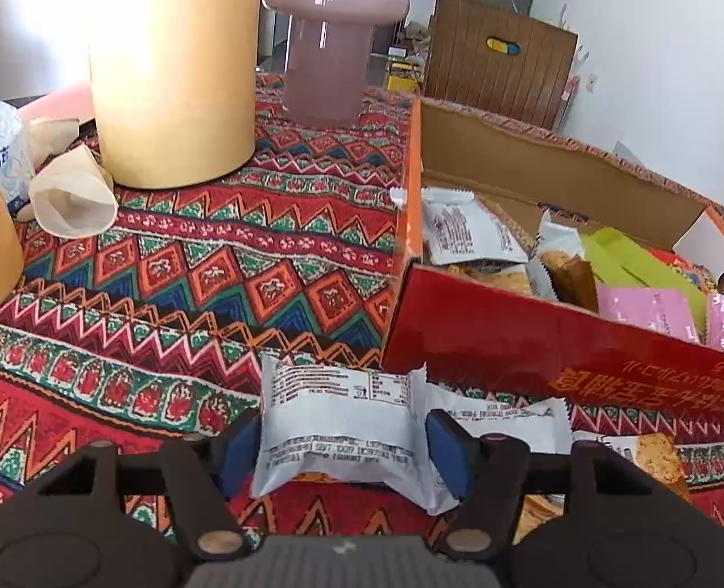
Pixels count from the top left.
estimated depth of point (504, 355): 0.19 meters
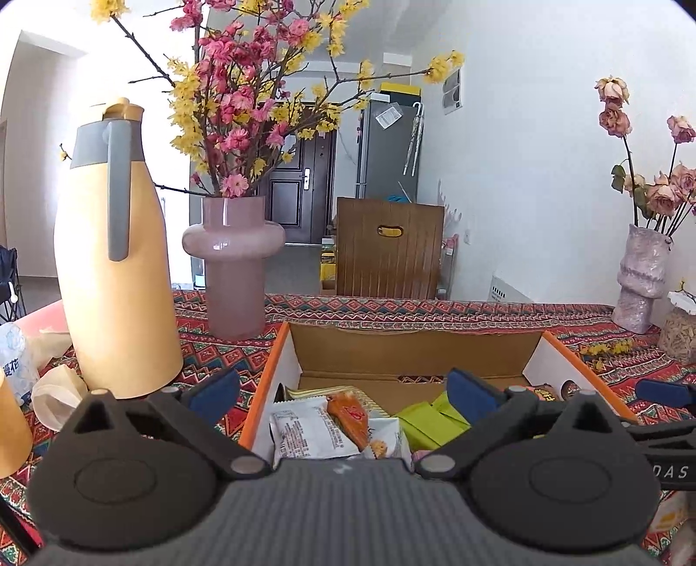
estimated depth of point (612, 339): 0.49 meters
